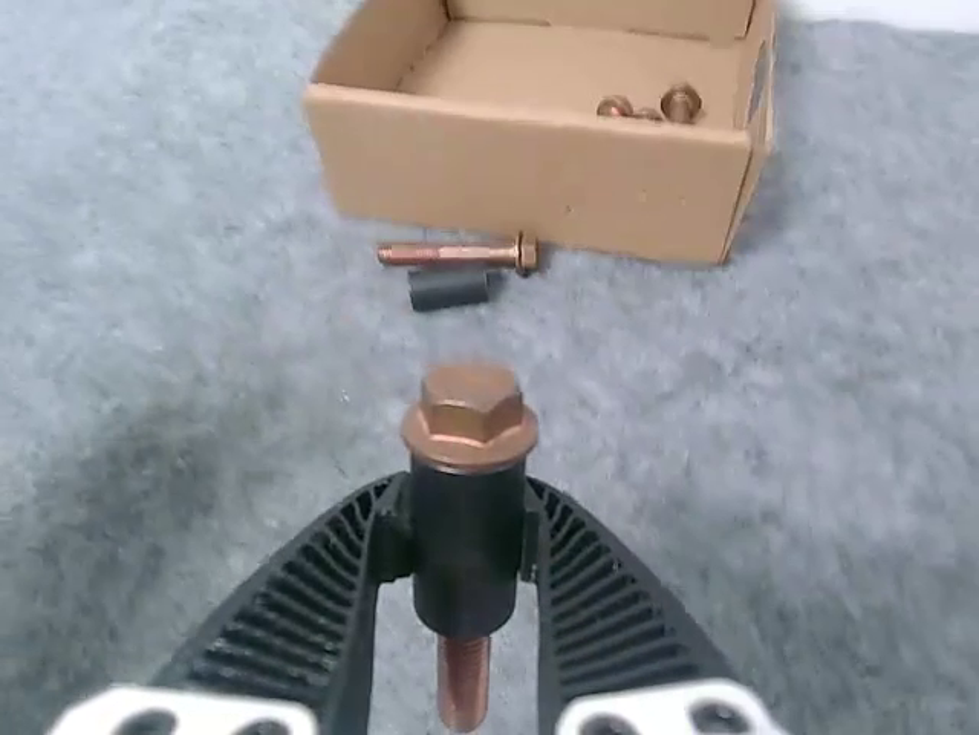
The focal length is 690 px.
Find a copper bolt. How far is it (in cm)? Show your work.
Location: (517, 256)
Endpoints: (377, 254), (537, 254)
Size in the image = 537 − 377 = 160 px
Actual size ≈ 7.4 cm
Depth = focal length × actual size / size in the image = 690 × 7.4 / 160 = 31.9 cm
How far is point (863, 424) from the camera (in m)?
0.262
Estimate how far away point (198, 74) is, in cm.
41.9
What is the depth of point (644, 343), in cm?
28.9
